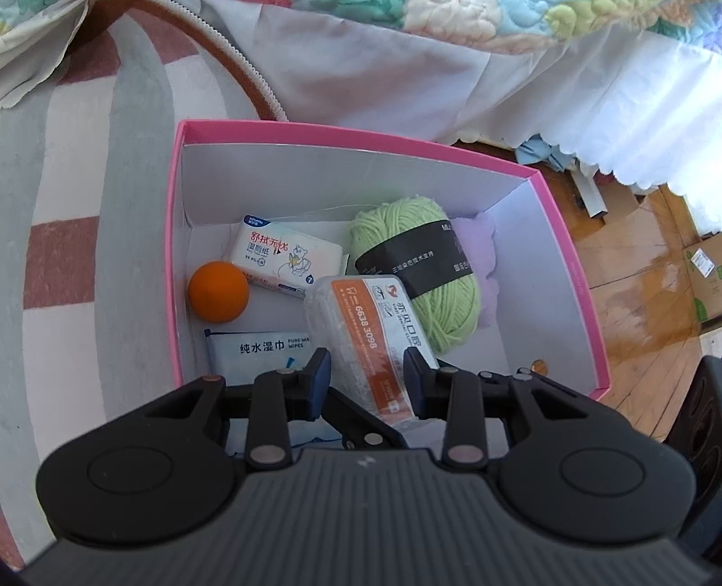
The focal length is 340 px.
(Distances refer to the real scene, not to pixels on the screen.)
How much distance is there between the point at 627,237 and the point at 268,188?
82.1cm

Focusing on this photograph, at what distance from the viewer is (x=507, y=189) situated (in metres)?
0.293

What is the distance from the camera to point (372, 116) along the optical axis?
10.25 inches

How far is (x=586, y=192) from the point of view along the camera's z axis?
0.522m

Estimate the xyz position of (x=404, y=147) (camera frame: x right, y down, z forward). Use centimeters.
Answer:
(2.6, -8.3, 20.3)

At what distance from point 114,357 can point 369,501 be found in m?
0.211

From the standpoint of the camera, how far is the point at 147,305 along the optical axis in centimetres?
19.8

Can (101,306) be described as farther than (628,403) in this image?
No

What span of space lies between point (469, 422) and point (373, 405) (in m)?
0.087

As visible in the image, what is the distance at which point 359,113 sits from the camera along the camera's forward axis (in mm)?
257

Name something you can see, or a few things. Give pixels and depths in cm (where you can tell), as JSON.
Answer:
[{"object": "white tissue pack", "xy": [289, 262], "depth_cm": 23.0}, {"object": "white skirt", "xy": [587, 104], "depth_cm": 31.2}, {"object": "orange ball", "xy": [219, 292], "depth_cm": 18.9}, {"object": "wooden floor", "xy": [641, 316], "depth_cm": 54.3}, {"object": "striped rug", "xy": [72, 253]}]

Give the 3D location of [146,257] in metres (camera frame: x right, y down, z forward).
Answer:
(-0.157, -0.014, 0.207)

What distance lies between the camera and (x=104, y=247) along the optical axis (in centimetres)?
19.3

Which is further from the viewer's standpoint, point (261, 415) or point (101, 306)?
point (101, 306)

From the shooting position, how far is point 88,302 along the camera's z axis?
6.97 inches

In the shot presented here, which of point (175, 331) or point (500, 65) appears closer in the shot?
point (175, 331)

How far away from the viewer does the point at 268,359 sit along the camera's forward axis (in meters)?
0.194

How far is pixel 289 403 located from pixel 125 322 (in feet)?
0.546
